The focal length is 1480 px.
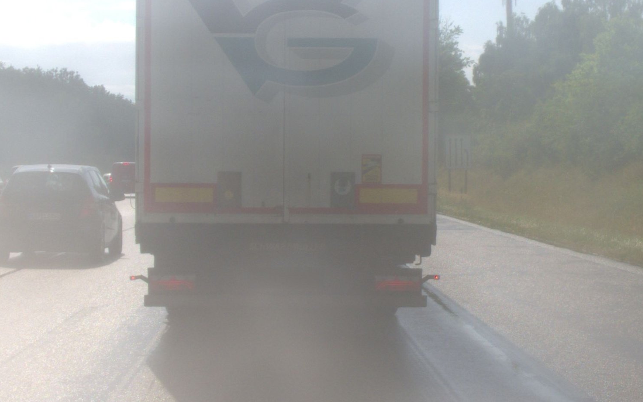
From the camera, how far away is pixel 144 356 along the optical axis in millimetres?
12108

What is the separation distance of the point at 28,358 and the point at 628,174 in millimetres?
50362

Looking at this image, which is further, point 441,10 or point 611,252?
point 611,252

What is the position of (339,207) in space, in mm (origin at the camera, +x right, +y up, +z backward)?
(147, -57, -12470)

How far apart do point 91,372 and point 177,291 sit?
64.0 inches

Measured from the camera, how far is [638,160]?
61273 millimetres

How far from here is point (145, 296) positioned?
12190 millimetres

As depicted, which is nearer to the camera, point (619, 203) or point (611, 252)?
point (611, 252)

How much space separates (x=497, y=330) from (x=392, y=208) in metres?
2.46

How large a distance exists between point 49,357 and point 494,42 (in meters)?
4.47

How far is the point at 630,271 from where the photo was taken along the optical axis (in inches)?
886

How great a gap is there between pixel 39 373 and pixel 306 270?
4.73 metres

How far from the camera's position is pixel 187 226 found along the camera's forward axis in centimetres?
1233

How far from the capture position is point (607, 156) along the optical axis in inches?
2698

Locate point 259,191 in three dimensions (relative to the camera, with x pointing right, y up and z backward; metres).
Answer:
(-0.52, 0.08, -12.44)

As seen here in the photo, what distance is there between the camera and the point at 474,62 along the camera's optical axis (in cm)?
1214

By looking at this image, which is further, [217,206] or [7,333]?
[7,333]

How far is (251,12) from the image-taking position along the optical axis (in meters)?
12.2

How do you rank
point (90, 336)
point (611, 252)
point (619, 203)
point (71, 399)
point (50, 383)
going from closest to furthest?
1. point (71, 399)
2. point (50, 383)
3. point (90, 336)
4. point (611, 252)
5. point (619, 203)

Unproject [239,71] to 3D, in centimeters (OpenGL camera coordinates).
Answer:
(-68, 107, -1223)

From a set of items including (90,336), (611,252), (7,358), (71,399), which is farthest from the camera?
(611,252)

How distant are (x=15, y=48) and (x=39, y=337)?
105 inches

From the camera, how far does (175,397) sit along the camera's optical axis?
393 inches
